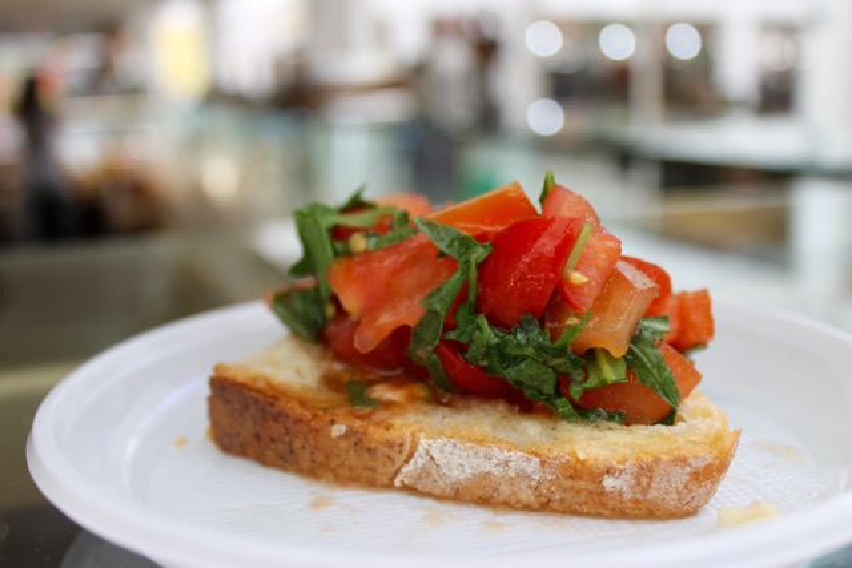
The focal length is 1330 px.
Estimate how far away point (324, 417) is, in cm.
29.1
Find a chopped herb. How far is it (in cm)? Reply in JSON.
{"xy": [526, 362], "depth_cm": 27.3}
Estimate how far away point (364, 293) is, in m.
0.30
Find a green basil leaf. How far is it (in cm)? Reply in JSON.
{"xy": [445, 290], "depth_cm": 27.9}
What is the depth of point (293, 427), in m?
0.29
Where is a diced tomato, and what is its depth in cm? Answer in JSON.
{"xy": [642, 394], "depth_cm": 27.8}
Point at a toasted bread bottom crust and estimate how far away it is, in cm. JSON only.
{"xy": [461, 456], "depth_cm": 27.8}
